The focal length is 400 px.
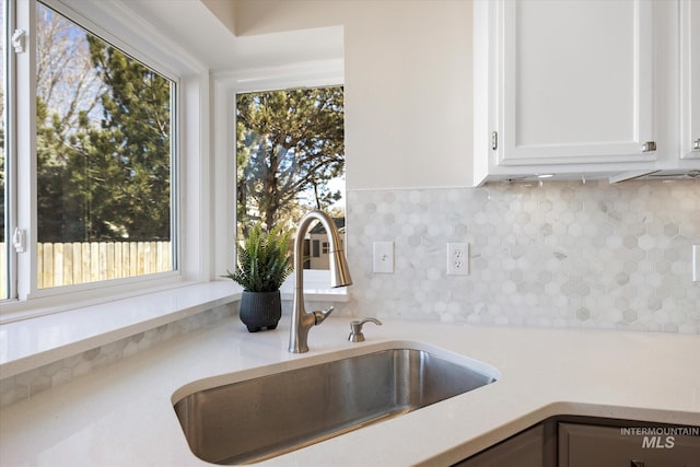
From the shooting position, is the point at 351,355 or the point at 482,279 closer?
the point at 351,355

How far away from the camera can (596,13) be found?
3.56 ft

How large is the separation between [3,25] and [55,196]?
1.53 feet

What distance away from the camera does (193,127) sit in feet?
5.94

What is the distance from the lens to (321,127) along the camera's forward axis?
1825mm

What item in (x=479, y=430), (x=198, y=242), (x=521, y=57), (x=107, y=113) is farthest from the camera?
(x=198, y=242)

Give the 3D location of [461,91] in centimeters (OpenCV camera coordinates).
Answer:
(40, -52, 146)

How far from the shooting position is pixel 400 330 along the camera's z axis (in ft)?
4.47

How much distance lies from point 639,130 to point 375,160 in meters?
0.81

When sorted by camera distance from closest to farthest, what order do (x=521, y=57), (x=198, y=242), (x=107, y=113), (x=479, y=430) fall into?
(x=479, y=430), (x=521, y=57), (x=107, y=113), (x=198, y=242)

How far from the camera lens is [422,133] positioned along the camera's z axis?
1489 mm

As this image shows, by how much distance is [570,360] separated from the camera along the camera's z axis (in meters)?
1.06

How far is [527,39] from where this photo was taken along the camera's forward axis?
3.68 ft

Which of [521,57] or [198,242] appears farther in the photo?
[198,242]

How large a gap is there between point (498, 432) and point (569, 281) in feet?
2.80

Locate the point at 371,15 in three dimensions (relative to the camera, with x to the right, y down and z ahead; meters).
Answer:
(0.08, -0.82, 1.52)

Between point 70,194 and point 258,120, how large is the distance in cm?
89

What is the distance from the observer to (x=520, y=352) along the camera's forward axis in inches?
44.5

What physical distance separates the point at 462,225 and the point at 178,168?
4.08 feet

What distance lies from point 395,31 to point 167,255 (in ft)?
4.26

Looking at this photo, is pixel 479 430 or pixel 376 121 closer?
pixel 479 430

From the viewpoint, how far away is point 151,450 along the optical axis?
2.06ft

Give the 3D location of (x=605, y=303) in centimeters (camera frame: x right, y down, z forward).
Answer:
(87, 24, 136)
